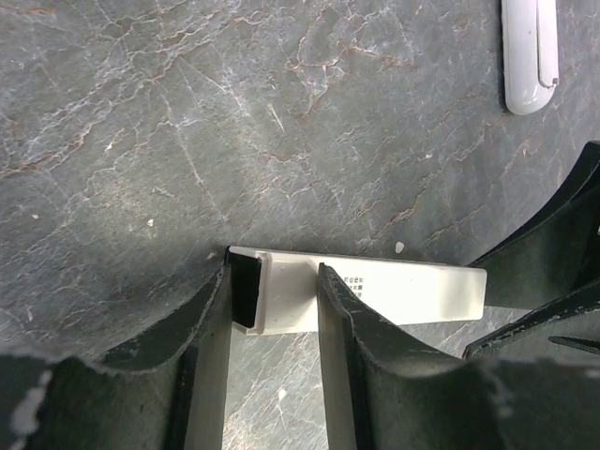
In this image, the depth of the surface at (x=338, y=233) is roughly 7.6 in.
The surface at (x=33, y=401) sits 1.2 in from the camera.
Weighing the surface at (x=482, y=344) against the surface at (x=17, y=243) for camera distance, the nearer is the surface at (x=17, y=243).
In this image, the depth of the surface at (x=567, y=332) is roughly 6.9 in.
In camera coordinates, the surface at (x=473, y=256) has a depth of 10.8 in.
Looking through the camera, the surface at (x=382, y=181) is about 8.2 in away.
